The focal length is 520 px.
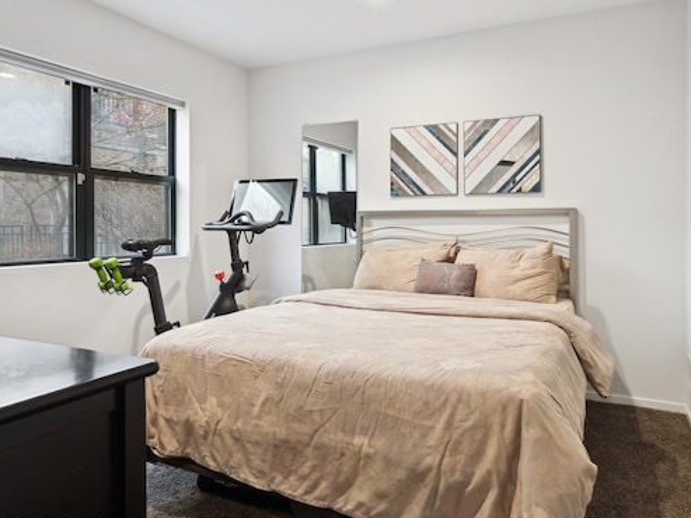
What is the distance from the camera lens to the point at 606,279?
11.2 feet

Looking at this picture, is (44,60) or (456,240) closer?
(44,60)

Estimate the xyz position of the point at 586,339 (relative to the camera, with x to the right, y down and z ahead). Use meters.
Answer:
(1.19, 0.40, 2.56)

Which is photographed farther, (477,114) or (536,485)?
(477,114)

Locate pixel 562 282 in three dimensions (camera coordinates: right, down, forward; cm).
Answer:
(145, 16, 348)

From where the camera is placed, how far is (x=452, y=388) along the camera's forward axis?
1.62 metres

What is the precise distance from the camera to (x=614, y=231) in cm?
339

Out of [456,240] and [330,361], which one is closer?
[330,361]

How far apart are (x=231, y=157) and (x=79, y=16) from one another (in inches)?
62.6

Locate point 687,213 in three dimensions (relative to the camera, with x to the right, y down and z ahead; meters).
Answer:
(2.06, -0.27, 3.13)

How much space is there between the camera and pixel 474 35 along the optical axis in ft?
12.4

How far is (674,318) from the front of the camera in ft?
10.6

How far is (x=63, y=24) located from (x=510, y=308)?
123 inches

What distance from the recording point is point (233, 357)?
2.03 m

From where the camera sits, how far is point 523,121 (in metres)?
3.62

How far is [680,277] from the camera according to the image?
10.6 feet

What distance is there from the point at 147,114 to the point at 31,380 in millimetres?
3553

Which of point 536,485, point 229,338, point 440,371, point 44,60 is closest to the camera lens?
point 536,485

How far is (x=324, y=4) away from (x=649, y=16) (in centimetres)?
206

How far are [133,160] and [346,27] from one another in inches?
71.9

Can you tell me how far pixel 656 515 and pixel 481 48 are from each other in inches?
121

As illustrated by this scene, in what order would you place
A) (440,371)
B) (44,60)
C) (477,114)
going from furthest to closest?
1. (477,114)
2. (44,60)
3. (440,371)

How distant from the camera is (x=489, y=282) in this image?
130 inches
